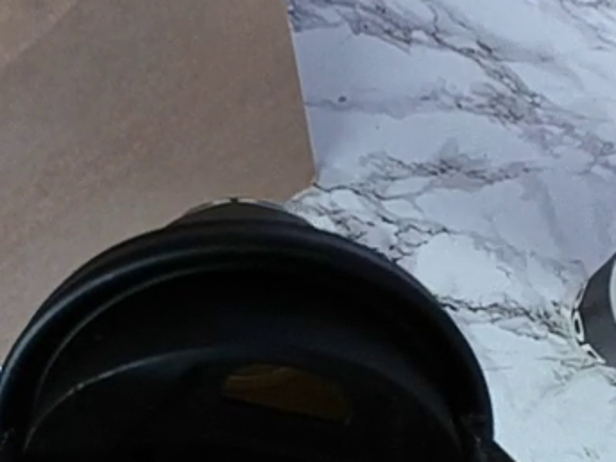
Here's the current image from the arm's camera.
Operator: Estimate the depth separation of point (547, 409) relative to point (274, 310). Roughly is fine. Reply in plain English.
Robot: Approximately 29cm.
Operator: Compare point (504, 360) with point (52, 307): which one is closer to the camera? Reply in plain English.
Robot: Point (52, 307) is nearer.
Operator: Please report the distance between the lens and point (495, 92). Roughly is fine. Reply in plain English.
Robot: 44cm.
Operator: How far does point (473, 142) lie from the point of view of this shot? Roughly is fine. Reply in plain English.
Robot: Its depth is about 43cm.
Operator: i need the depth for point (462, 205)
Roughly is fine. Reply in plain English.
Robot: Depth: 42cm.
